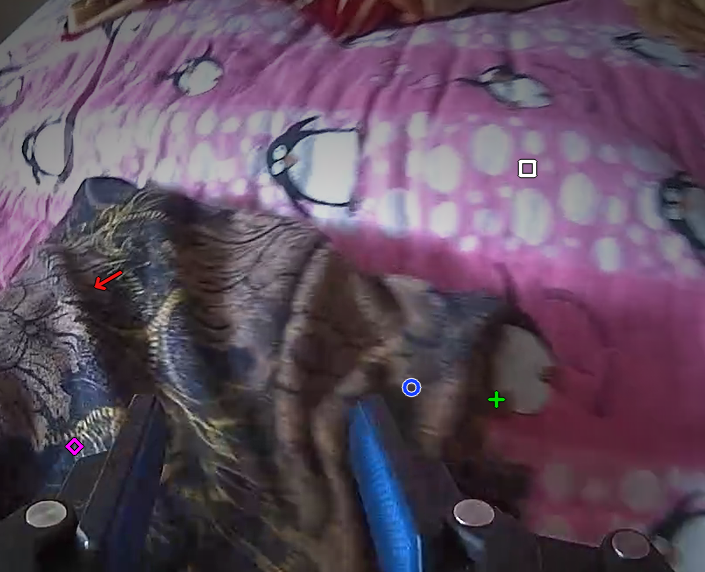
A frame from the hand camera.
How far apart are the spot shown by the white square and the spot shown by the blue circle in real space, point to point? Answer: about 118 millimetres
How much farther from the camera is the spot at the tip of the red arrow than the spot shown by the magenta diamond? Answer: about 33 millimetres
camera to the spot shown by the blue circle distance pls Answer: about 168 millimetres
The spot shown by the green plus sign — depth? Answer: about 201 millimetres
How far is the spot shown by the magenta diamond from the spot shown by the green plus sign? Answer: about 161 millimetres
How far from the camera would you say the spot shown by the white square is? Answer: about 227 millimetres
